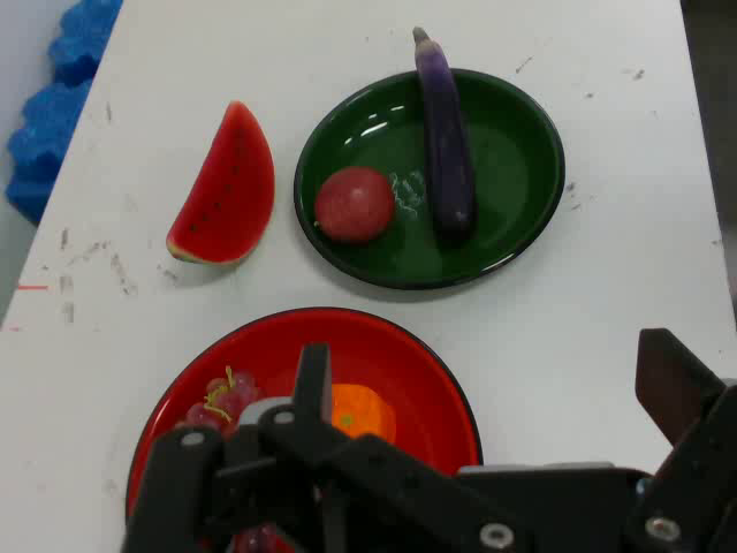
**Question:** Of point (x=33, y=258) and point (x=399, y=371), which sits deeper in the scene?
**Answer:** point (x=33, y=258)

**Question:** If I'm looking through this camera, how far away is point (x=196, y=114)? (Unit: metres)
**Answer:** 0.692m

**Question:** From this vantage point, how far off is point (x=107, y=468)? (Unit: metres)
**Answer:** 0.524m

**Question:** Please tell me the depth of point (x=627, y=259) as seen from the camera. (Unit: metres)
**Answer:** 0.527m

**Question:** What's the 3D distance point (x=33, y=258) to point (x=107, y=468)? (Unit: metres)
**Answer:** 0.226m

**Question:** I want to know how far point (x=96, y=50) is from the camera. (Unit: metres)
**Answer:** 0.871m

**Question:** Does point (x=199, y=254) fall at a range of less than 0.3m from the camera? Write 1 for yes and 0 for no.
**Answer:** 0

